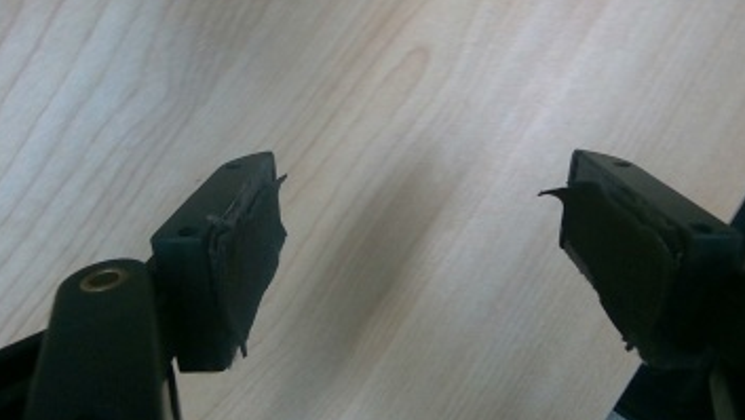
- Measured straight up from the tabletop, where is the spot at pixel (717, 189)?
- 0 mm
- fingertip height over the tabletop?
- 42 mm
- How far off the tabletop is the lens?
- 148 mm
